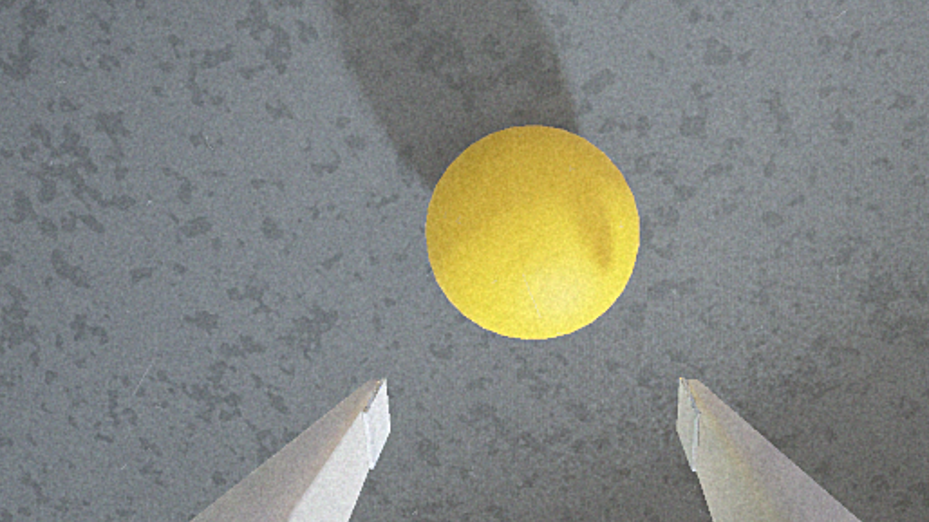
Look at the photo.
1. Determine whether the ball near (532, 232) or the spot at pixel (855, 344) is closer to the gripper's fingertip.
the ball near (532, 232)
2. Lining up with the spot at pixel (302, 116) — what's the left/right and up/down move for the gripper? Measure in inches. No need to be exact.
left by 3 inches / up by 3 inches
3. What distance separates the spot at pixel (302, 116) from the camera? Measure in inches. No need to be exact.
about 8 inches
